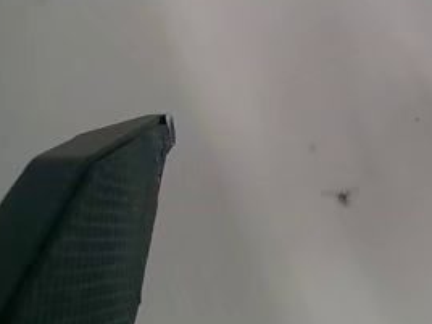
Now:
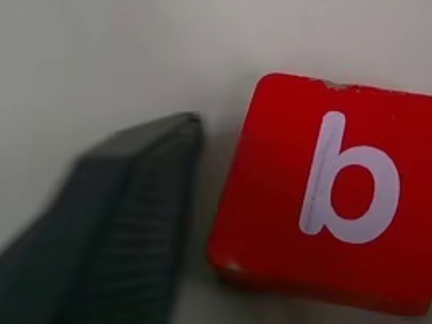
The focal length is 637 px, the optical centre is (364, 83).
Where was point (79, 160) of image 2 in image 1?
on the gripper
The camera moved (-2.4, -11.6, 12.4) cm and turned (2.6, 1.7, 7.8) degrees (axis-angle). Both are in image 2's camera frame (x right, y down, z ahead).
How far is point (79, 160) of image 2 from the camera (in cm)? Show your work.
Match in image 1: it moves with the camera, so can't triangulate
Depth by eye ≈ 7.3 cm
